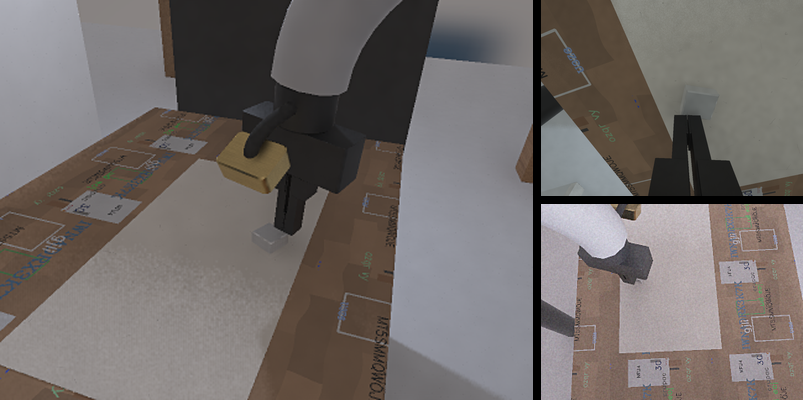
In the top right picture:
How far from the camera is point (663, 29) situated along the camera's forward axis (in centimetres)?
12.6

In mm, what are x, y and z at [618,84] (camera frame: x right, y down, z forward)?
(-58, -15, 149)

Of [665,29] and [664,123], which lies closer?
[665,29]

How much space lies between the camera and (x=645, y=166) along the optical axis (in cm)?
20.8

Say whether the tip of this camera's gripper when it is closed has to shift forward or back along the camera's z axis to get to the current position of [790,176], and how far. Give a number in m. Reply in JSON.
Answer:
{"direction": "forward", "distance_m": 0.074}

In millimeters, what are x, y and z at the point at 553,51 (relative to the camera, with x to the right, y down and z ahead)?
(-114, -45, 133)

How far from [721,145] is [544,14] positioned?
23.7 cm

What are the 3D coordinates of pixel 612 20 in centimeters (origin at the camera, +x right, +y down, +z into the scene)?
(-5.3, -6.9, 12.3)

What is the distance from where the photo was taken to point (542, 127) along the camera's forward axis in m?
0.961

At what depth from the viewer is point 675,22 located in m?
0.123

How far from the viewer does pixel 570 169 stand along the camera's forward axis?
1.156 meters

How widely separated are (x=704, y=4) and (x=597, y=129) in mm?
181

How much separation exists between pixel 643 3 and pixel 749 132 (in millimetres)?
189

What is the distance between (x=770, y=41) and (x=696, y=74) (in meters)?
0.076

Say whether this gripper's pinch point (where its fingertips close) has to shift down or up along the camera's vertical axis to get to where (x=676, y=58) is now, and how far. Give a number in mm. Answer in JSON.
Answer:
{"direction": "up", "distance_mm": 67}

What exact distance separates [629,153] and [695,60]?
15.5cm

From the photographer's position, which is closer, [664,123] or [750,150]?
[664,123]

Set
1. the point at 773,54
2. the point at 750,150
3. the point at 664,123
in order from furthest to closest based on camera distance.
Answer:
the point at 750,150, the point at 664,123, the point at 773,54

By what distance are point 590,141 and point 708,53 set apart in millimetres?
184

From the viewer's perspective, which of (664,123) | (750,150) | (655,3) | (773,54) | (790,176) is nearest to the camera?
(655,3)

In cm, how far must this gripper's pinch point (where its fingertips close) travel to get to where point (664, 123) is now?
3.5

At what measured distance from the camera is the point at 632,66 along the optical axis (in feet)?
0.462

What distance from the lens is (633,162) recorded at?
20.3 centimetres

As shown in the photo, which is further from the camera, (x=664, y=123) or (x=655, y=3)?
(x=664, y=123)

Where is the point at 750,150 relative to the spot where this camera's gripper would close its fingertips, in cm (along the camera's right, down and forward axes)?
(9.4, 4.7, 4.5)

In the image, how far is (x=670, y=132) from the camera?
0.586 ft

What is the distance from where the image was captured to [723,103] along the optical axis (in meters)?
0.161
